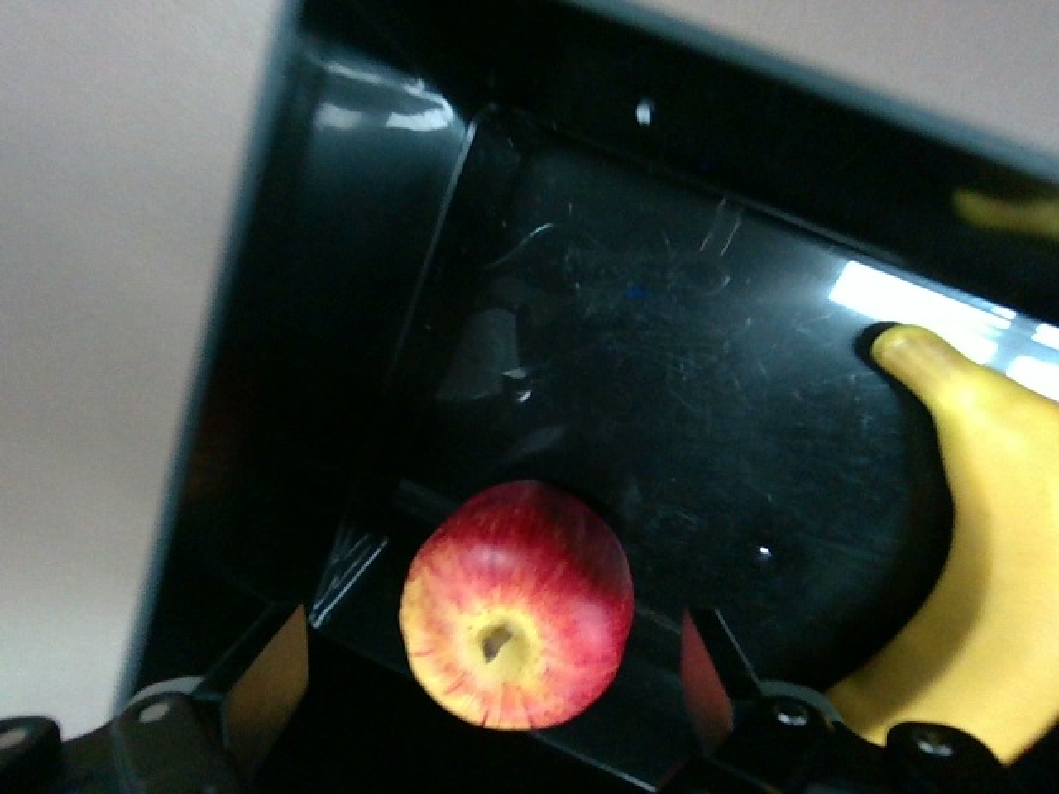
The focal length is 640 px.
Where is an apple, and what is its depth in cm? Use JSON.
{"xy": [517, 599], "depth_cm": 16.7}
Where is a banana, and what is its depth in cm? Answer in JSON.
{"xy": [972, 665], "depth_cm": 18.6}
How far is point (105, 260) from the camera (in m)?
0.250
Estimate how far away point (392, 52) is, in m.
0.153
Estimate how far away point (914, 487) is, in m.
0.212
